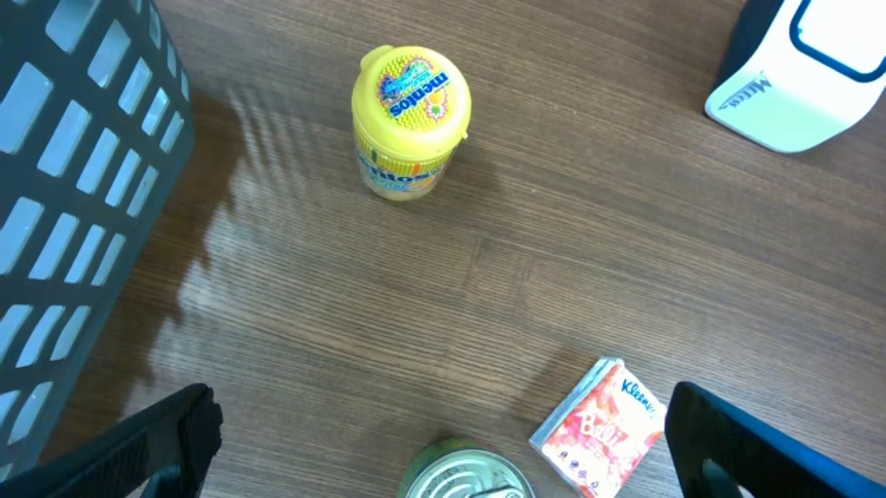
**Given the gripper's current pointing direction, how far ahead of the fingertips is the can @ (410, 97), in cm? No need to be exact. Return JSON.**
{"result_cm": 14}

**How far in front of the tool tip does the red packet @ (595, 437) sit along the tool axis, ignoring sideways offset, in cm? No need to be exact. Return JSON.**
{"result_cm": 11}

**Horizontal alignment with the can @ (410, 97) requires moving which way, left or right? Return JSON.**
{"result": "left"}

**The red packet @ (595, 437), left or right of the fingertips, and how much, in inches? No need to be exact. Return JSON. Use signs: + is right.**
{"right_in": 3}

